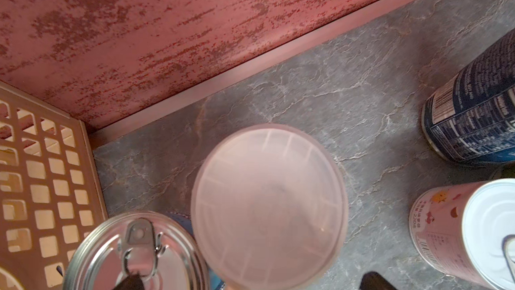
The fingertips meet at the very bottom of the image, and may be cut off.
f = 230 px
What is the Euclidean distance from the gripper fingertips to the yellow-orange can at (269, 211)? 3 cm.
